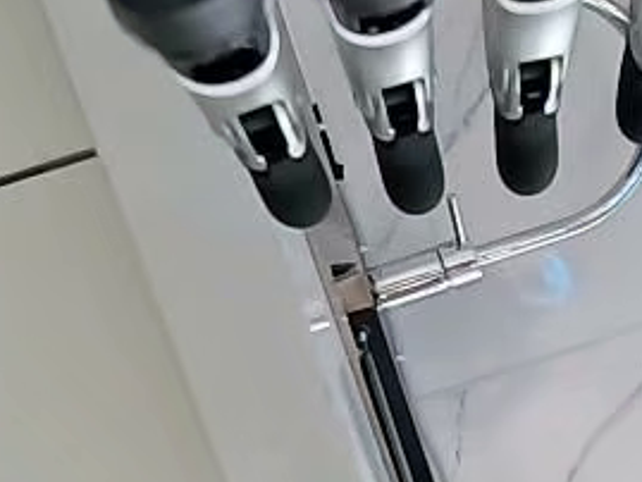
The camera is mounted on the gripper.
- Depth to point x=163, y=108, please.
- 26.1 cm
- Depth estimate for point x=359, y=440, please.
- 24.9 cm
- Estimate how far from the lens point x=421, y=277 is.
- 78.3 cm
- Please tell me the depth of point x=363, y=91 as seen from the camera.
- 14.0 cm
